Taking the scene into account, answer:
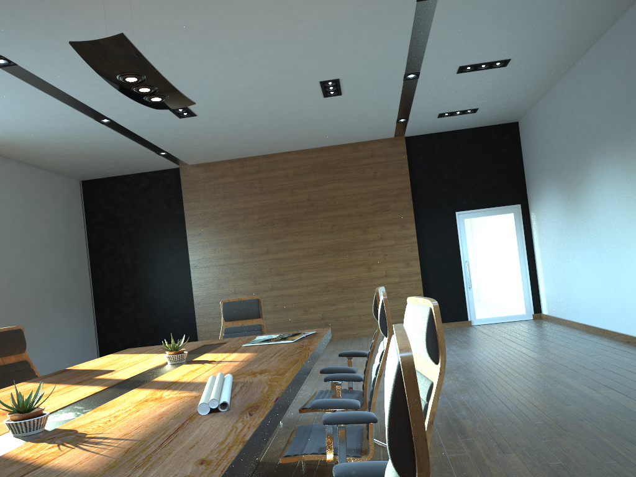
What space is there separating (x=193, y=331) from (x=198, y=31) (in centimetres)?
675

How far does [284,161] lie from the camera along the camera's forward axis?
1065 centimetres

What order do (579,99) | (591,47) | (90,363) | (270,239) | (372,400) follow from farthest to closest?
1. (270,239)
2. (579,99)
3. (591,47)
4. (90,363)
5. (372,400)

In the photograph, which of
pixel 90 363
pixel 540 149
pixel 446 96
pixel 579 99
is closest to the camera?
pixel 90 363

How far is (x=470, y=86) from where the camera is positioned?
792cm

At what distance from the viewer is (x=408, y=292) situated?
10384 mm

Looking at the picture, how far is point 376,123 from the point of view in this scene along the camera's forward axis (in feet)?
30.7

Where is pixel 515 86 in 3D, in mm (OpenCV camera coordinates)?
(2926, -2631, 8138)

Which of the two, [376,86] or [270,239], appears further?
[270,239]

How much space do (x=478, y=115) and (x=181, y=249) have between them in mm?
6129

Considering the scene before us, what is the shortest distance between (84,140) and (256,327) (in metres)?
5.10

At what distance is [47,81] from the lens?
608cm

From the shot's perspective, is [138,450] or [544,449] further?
[544,449]

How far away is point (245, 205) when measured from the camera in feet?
35.2

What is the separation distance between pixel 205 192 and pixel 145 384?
8397 millimetres

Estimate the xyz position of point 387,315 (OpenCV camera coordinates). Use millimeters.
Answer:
(323, 237, 2543)

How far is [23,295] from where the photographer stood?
29.3ft

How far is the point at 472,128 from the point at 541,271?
295 centimetres

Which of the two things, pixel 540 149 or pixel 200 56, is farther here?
pixel 540 149

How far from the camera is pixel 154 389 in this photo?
8.40ft

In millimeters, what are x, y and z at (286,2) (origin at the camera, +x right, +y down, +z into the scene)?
(-287, -2346, 4944)

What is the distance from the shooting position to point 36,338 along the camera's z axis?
9.16 metres

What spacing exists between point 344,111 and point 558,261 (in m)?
4.25
